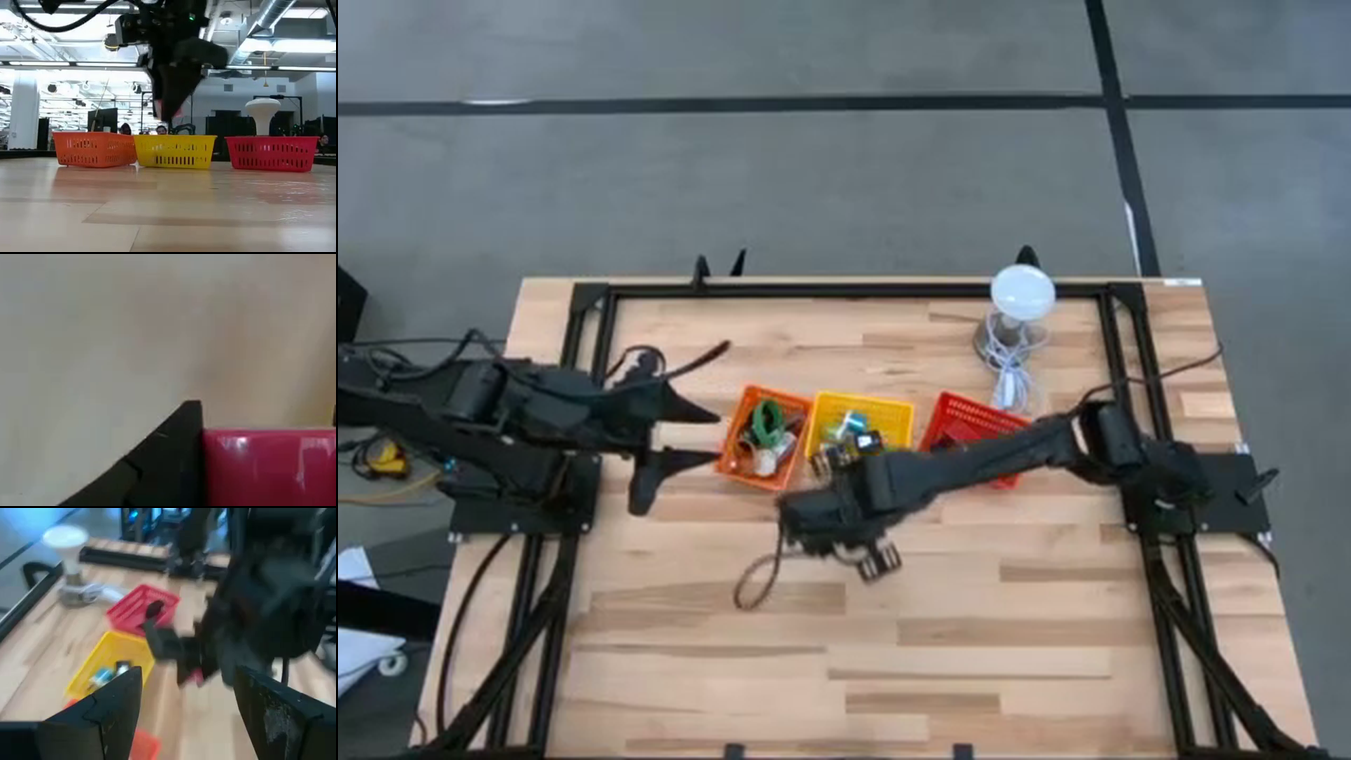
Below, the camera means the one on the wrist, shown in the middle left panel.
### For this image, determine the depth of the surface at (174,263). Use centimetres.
around 16.2 centimetres

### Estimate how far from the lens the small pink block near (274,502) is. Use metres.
around 0.082 metres

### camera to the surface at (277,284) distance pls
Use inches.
around 6.7 inches

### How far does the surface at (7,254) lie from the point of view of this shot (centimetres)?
around 15.5 centimetres

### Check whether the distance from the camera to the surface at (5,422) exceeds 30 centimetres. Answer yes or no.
no

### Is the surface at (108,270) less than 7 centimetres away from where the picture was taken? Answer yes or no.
no

